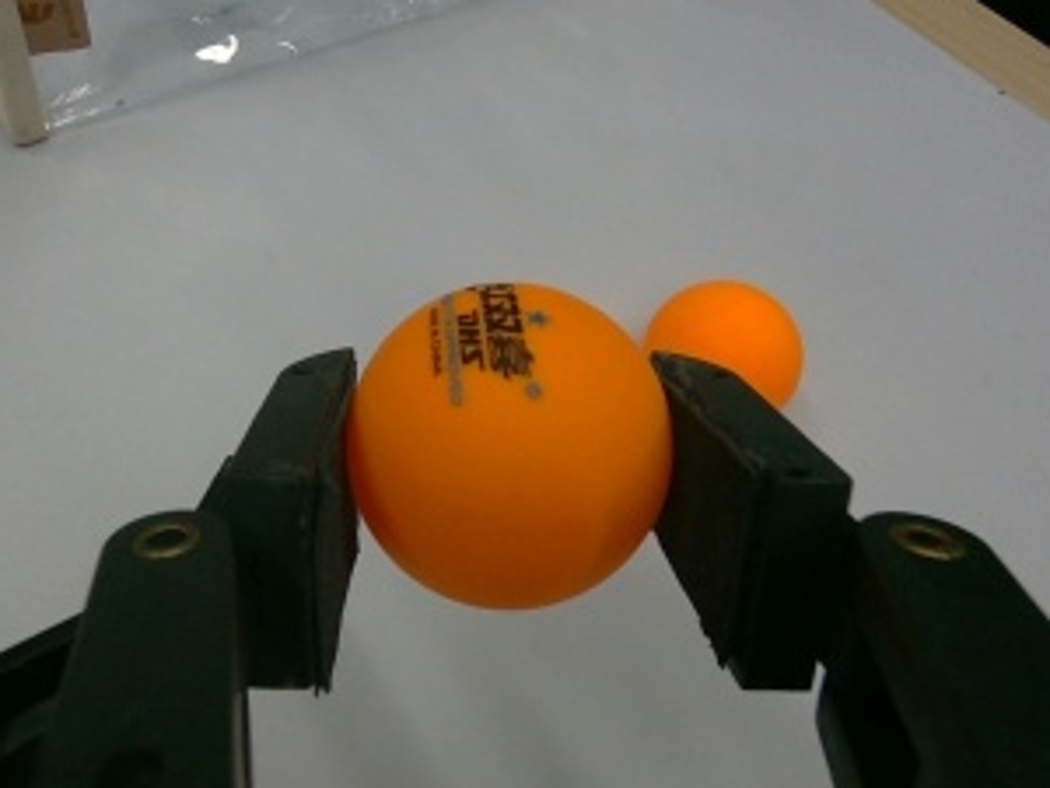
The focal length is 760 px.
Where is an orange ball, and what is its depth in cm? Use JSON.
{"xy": [509, 432], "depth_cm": 6.5}
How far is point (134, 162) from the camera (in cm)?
23.8
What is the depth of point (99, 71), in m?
0.258
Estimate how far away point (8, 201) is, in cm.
22.5
